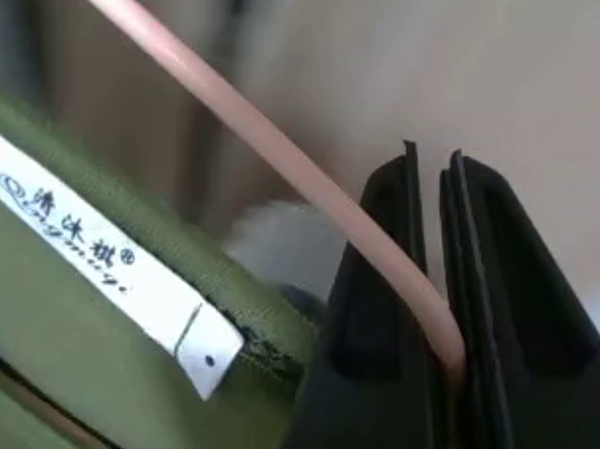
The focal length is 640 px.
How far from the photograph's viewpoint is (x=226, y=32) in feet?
2.76

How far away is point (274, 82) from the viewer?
0.92 m

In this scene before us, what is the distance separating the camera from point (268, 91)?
0.94m

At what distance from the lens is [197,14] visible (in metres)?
0.81

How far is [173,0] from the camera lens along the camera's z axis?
0.80 meters

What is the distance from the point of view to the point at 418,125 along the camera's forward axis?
98.1 centimetres
